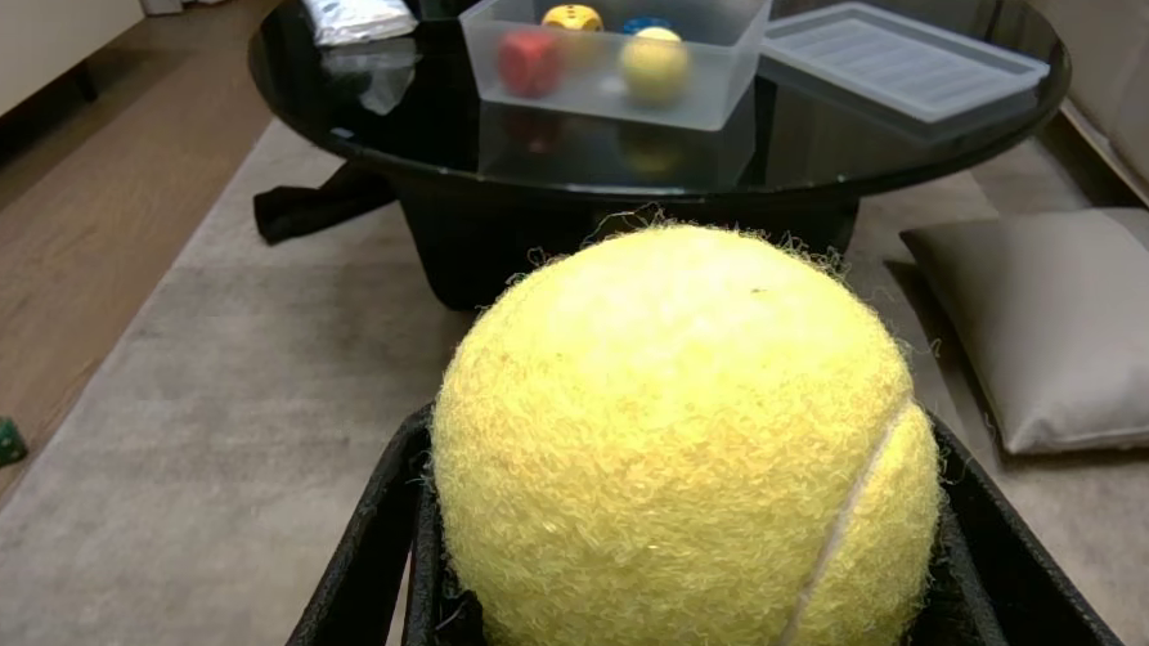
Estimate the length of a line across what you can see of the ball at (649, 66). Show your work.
Real size ≈ 5.8 cm
Opposite edges: (620, 66), (687, 66)
Apparent size = 687 − 620 = 67 px
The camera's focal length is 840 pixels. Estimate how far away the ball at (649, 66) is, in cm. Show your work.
Depth = focal length × real size / apparent size = 840 × 5.8 / 67 = 72.7 cm
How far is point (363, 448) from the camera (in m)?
1.052
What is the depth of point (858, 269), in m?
1.325
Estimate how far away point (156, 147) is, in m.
1.727
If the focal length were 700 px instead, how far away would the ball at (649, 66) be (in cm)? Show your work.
Depth = focal length × real size / apparent size = 700 × 5.8 / 67 = 60.6 cm
